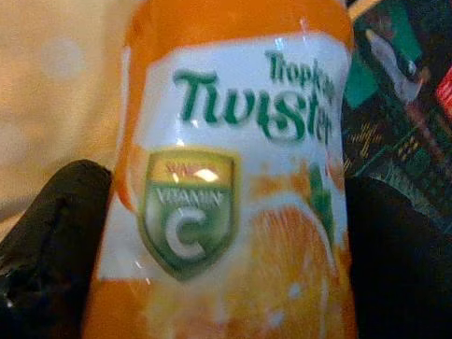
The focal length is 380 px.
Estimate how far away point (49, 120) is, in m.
0.096
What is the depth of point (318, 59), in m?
0.070
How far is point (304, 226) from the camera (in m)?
0.064
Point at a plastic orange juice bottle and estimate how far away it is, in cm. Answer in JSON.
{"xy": [237, 196], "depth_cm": 6.3}
